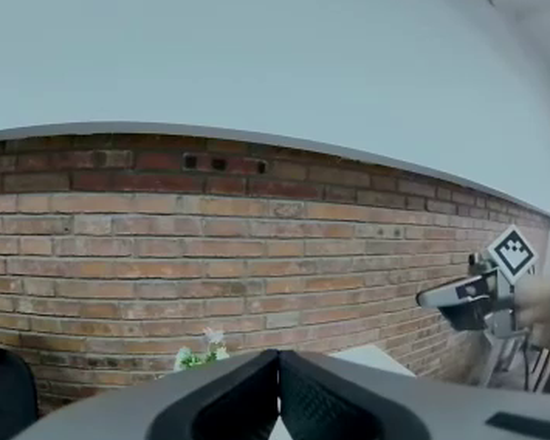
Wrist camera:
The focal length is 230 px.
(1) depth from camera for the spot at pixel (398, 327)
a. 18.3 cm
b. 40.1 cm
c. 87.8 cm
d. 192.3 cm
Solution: c.
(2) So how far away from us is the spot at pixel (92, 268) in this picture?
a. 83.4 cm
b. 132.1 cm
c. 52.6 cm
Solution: c.
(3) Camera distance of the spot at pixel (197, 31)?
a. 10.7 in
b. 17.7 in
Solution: b.
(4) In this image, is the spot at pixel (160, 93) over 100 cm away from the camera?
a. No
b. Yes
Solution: a.
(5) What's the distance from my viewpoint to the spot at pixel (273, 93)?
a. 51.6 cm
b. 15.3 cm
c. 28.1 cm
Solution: a.
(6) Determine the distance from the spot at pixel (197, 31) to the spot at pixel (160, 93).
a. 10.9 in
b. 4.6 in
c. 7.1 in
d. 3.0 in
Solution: c.
